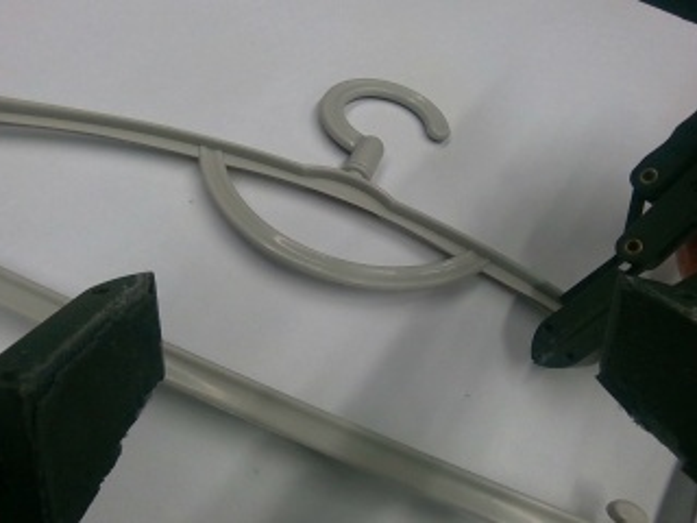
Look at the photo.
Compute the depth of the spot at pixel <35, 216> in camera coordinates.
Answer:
About 0.169 m from the camera.
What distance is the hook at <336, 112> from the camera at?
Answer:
0.231 m.
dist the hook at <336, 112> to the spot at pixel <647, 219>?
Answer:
Close to 0.144 m.
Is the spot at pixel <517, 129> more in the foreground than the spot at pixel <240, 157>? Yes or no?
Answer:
no
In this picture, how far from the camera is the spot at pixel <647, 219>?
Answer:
Around 0.144 m.
